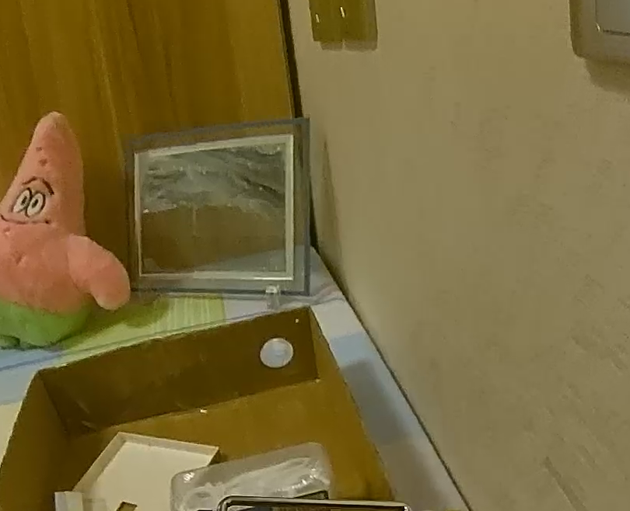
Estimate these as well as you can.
Which is the closer of the two, the spot at pixel (611,292) or the pink star plush toy at (38,245)?
the spot at pixel (611,292)
Need to know if the spot at pixel (5,408) is further from the camera than the spot at pixel (618,433). Answer yes or no.
yes
Checking: how far is the spot at pixel (5,408) from the pink star plush toy at (38,245)?
6.5 inches
The spot at pixel (248,29) or the spot at pixel (481,93): which one is nearer the camera?
the spot at pixel (481,93)
